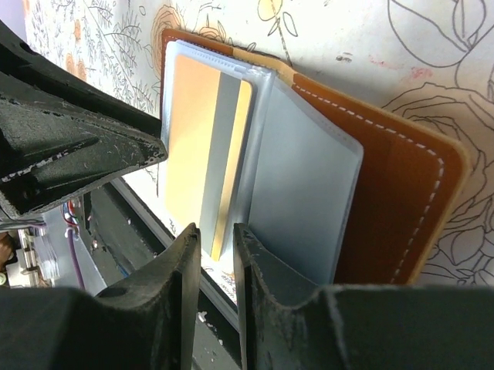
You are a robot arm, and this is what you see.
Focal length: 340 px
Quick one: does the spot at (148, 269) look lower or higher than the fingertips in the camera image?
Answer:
lower
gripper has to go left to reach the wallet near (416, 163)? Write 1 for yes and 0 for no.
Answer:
0
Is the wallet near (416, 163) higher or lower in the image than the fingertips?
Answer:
higher
